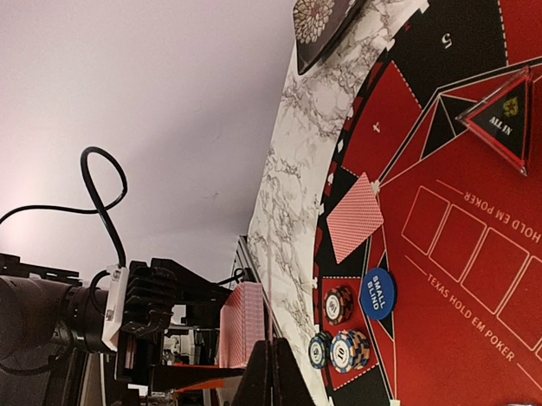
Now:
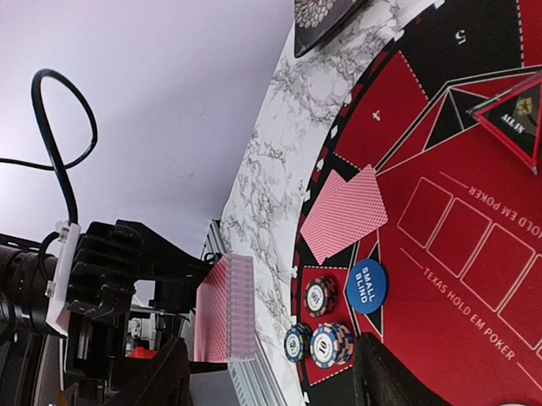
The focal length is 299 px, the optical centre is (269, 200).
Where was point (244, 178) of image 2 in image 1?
[265, 194]
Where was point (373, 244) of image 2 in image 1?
[381, 253]
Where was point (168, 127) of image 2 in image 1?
[188, 152]
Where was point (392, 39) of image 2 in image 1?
[385, 49]
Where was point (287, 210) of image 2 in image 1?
[305, 224]
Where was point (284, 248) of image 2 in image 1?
[305, 260]
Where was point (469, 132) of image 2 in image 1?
[461, 138]
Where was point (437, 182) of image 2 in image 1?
[435, 190]
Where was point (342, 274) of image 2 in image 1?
[356, 283]
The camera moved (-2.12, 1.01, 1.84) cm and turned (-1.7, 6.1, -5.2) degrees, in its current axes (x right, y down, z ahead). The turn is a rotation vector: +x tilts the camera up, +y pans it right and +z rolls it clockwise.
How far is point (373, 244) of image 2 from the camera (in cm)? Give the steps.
In image 1: (381, 253)
Lens distortion: too large to triangulate
Depth by eye: about 25.2 cm
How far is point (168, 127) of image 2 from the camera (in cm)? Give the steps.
In image 1: (188, 152)
Lens distortion: too large to triangulate
Depth by eye: about 59.8 cm
